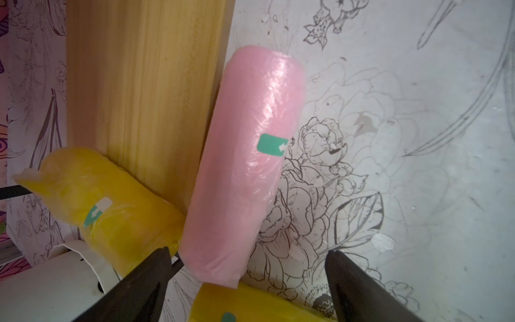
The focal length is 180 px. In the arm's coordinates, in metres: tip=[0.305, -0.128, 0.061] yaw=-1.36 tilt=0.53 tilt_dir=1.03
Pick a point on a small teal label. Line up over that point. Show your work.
Small teal label: pixel (272, 145)
Going straight down, the gripper lands at: (275, 218)
Offset right in the image ≈ 0.008 m
Offset up in the image ≈ 0.056 m
Image right, in the arm's axes = (cos(yaw), sin(yaw)) = (cos(-1.36), sin(-1.36)) = (0.209, -0.978)
Image up, in the arm's axes = (-sin(yaw), cos(yaw)) = (0.978, 0.209)
Move = offset right × image right + offset up × image up = 0.008 × (0.209, -0.978) + 0.056 × (0.978, 0.209) = (0.056, 0.004) m
New position = tip + move = (0.305, -0.128) + (0.056, 0.004) = (0.361, -0.124) m
Length of the move = √(0.056² + 0.004²) = 0.056 m
Already lined up (within 0.02 m)? 0.056 ≥ 0.02, so no
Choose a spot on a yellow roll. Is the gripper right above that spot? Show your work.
Yellow roll: pixel (129, 223)
Going straight down, the gripper lands at: (275, 218)
Offset right in the image ≈ -0.095 m
Offset up in the image ≈ 0.002 m
Image right, in the arm's axes = (cos(yaw), sin(yaw)) = (cos(-1.36), sin(-1.36)) = (0.209, -0.978)
Image up, in the arm's axes = (-sin(yaw), cos(yaw)) = (0.978, 0.209)
Move = offset right × image right + offset up × image up = -0.095 × (0.209, -0.978) + 0.002 × (0.978, 0.209) = (-0.018, 0.093) m
New position = tip + move = (0.305, -0.128) + (-0.018, 0.093) = (0.287, -0.035) m
Length of the move = √((-0.018)² + 0.093²) = 0.095 m
Lined up (within 0.02 m)? 0.095 ≥ 0.02, so no
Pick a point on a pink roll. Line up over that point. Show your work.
Pink roll: pixel (260, 101)
Going straight down, the gripper lands at: (275, 218)
Offset right in the image ≈ 0.002 m
Offset up in the image ≈ 0.078 m
Image right, in the arm's axes = (cos(yaw), sin(yaw)) = (cos(-1.36), sin(-1.36)) = (0.209, -0.978)
Image up, in the arm's axes = (-sin(yaw), cos(yaw)) = (0.978, 0.209)
Move = offset right × image right + offset up × image up = 0.002 × (0.209, -0.978) + 0.078 × (0.978, 0.209) = (0.077, 0.014) m
New position = tip + move = (0.305, -0.128) + (0.077, 0.014) = (0.382, -0.114) m
Length of the move = √(0.077² + 0.014²) = 0.078 m
Already lined up (within 0.02 m)? 0.078 ≥ 0.02, so no
